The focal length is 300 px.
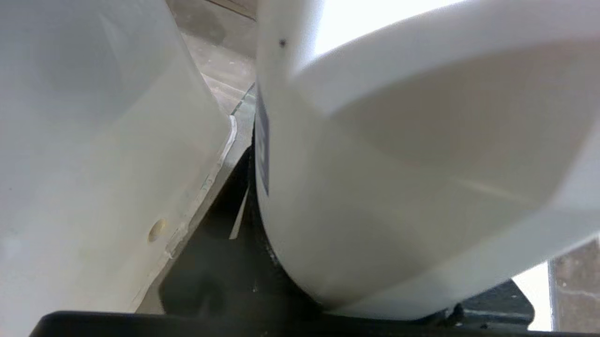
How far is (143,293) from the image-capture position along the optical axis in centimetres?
22.7

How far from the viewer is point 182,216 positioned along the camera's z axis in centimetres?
25.2

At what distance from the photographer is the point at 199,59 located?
14.93 inches

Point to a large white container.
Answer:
(398, 187)

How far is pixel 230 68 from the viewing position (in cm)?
38.3
